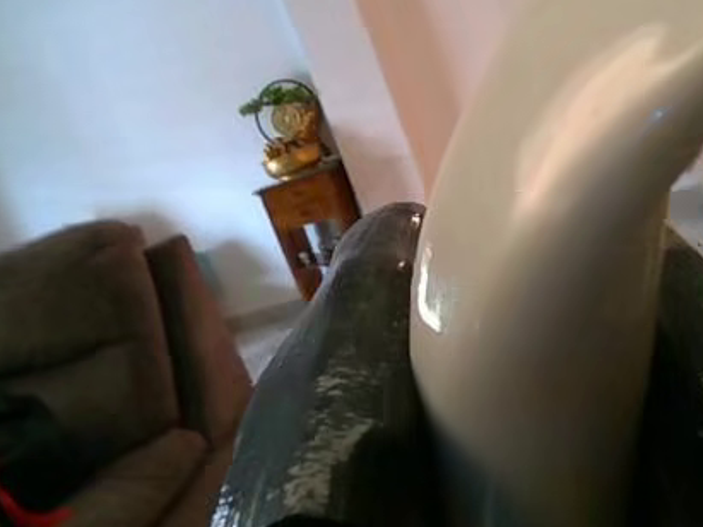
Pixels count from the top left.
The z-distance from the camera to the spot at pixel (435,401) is 6.3 cm.
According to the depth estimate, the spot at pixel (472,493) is 6.4 cm from the camera.
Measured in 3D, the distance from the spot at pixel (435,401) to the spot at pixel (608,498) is 1.8 cm.
